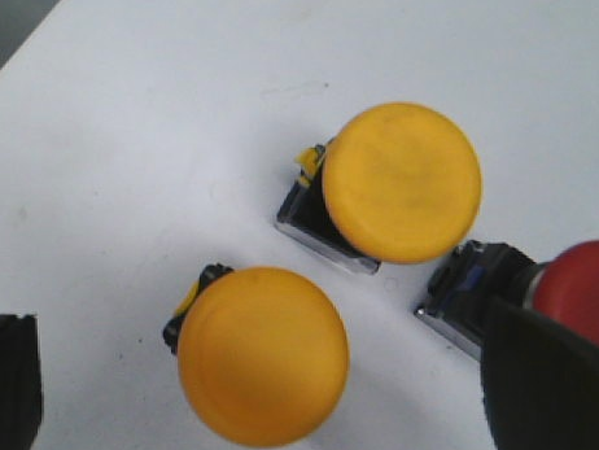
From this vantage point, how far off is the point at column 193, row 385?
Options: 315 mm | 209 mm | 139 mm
139 mm
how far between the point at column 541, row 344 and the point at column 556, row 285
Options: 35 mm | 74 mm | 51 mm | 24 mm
74 mm
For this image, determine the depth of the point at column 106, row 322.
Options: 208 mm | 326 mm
208 mm
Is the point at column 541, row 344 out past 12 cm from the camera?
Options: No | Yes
No
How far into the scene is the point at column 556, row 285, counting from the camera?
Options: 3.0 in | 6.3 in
6.3 in
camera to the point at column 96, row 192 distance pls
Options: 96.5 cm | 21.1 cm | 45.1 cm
21.1 cm
